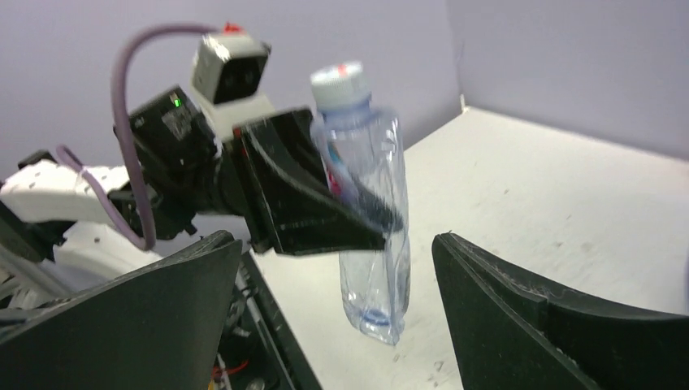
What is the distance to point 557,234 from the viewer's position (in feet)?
1.85

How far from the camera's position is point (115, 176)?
369mm

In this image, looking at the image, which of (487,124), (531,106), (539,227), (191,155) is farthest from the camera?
(487,124)

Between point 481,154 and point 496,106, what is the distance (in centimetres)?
19.2

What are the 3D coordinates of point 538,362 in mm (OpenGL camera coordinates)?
(40, -34, -71)

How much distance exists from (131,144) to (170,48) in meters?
0.42

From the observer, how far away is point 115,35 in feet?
1.90

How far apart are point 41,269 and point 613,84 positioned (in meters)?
1.08

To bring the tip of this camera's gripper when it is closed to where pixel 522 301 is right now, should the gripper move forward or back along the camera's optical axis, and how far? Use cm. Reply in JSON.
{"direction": "back", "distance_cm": 7.1}

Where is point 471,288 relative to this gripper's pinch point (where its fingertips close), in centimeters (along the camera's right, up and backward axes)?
(4.3, -1.0, 4.2)

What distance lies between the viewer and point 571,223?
1.877ft

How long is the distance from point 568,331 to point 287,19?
751mm

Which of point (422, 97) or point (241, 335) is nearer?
point (241, 335)

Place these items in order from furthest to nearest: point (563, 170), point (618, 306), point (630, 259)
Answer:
point (563, 170), point (630, 259), point (618, 306)

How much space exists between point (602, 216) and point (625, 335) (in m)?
0.64

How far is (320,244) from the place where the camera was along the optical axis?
24.8 centimetres

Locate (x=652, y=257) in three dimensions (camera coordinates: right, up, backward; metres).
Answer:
(0.432, -0.087, -0.485)

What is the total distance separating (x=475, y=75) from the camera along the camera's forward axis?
902 millimetres

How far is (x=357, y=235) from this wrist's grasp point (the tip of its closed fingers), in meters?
0.08

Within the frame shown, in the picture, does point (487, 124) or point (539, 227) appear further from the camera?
point (487, 124)

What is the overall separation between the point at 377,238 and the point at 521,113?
777 millimetres

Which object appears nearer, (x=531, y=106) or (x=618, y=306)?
(x=618, y=306)

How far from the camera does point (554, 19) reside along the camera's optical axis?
0.66 meters

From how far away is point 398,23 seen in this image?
816 millimetres

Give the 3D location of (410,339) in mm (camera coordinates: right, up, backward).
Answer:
(100, -211, -512)

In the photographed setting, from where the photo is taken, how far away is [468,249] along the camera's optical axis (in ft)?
0.38

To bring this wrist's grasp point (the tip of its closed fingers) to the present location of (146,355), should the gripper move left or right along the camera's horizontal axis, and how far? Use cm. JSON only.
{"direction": "left", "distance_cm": 4.1}
